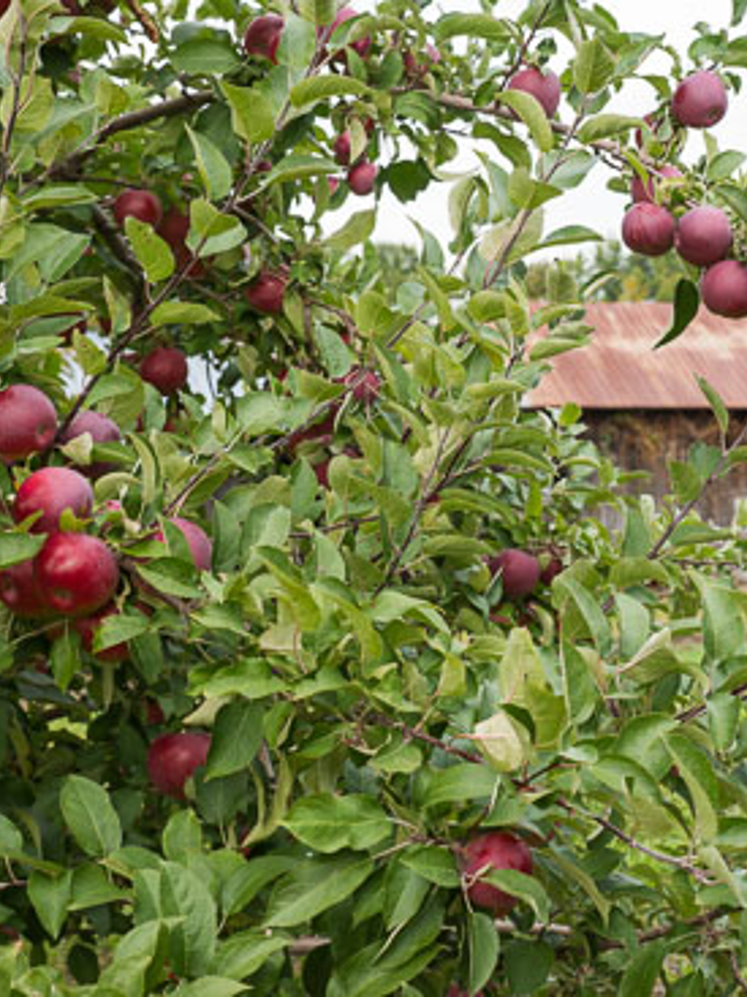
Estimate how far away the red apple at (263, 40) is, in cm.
183.3
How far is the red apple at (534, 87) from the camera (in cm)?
196.4
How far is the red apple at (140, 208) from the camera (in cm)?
200.4
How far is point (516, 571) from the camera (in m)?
2.119
